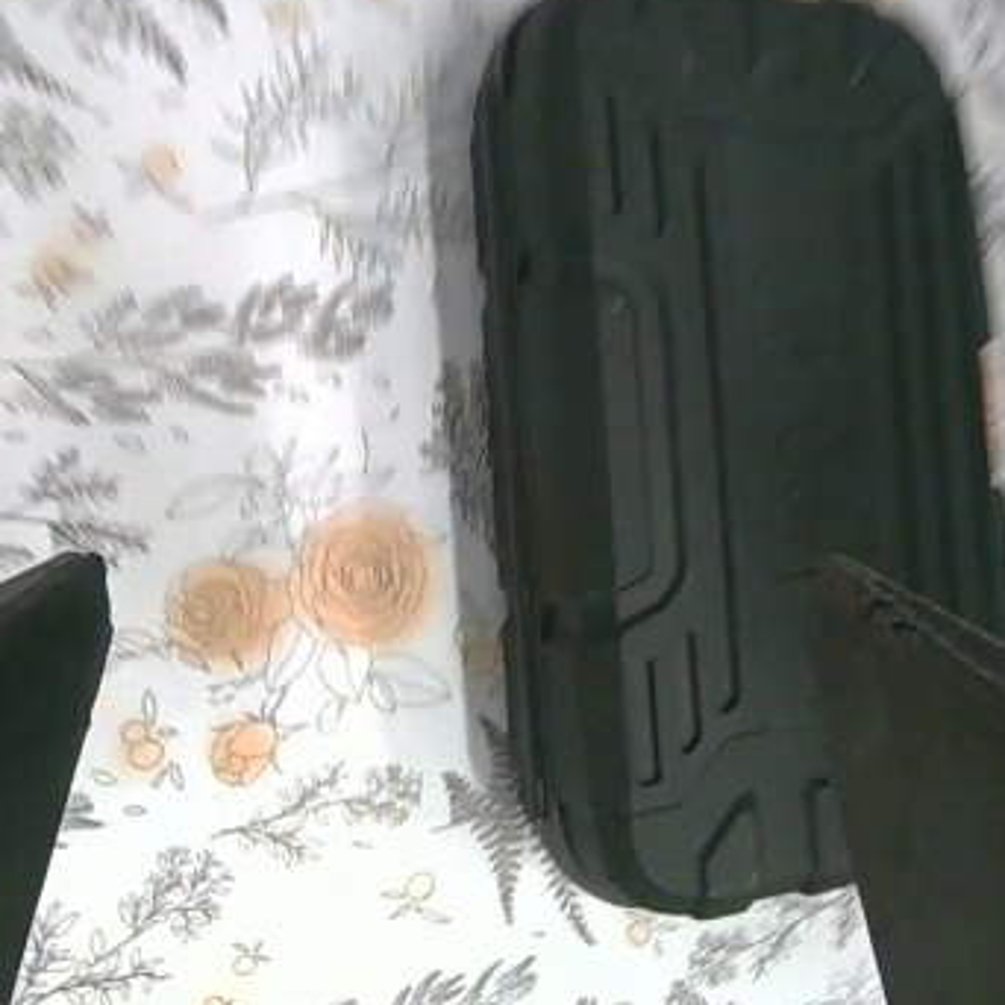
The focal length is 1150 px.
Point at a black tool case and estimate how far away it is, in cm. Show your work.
Position in the image: (736, 310)
Edges: (495, 457), (981, 422)
Apparent span = √((981 − 495)² + (457 − 422)²) = 487 px
Actual span ≈ 13.7 cm
Depth = focal length × actual span / apparent span = 1150 × 13.7 / 487 = 32.4 cm
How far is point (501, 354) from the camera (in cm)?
31.1
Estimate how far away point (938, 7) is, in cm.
41.0
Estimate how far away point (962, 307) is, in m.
0.32
